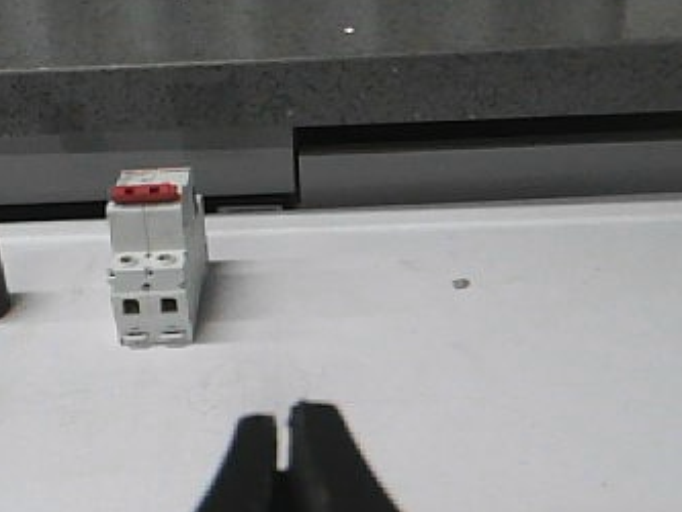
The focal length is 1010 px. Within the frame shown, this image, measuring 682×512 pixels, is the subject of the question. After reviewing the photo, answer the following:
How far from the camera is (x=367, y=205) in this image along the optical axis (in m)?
0.601

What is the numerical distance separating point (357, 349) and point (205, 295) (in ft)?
0.299

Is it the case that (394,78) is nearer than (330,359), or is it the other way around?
(330,359)

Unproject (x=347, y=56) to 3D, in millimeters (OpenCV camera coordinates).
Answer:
(3, -107, 538)

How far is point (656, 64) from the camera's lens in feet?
1.764

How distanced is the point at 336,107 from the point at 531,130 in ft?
0.391

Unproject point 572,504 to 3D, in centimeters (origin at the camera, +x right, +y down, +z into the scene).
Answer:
(8.3, 8.9, 37.4)

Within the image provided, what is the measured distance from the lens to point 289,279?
52.1 centimetres

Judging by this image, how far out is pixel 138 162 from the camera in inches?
22.66

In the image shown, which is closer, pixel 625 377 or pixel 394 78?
pixel 625 377

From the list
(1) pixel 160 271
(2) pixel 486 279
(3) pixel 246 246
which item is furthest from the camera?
(3) pixel 246 246

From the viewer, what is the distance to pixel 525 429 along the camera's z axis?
0.412 m

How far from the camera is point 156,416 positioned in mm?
427

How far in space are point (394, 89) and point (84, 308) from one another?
200mm

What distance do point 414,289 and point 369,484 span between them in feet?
1.366

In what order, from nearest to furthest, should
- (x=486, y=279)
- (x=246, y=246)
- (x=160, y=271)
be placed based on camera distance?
(x=160, y=271) < (x=486, y=279) < (x=246, y=246)

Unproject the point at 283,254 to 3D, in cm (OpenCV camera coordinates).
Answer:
(-3.1, -0.1, 54.5)

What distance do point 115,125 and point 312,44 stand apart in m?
0.119

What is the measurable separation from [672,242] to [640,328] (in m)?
0.086

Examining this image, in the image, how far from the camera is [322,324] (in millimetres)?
484

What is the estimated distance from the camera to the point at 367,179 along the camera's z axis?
1.944ft

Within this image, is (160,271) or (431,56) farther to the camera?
(431,56)

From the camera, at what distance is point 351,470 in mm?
98
